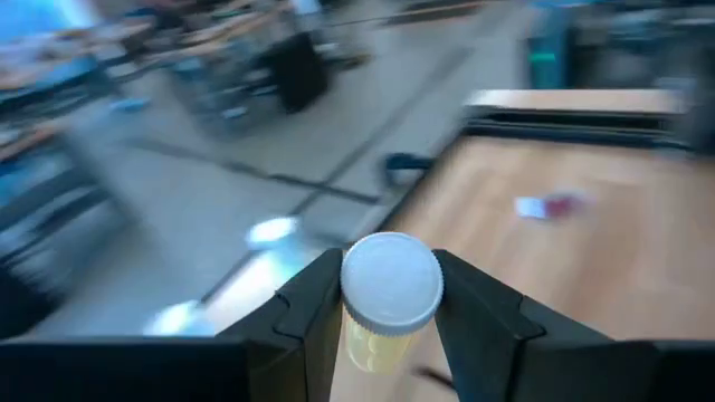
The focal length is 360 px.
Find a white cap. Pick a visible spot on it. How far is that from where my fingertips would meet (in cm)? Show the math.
Where the fingertips would meet: at (393, 267), depth ~ 11.0 cm
White cap: at (391, 274), depth ~ 9.2 cm
Forward = object depth - fingertip depth = 9.2 - 11.0 = -1.8 cm
Right of the fingertips ~ -0.2 cm
Down from the fingertips ~ -0.1 cm
Total distance = sqrt(forward**2 + right**2 + down**2) = sqrt((-1.8)**2 + (-0.2)**2 + (-0.1)**2) = 1.8 cm
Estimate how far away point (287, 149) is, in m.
2.91
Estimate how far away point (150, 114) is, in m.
4.43
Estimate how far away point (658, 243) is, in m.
0.40
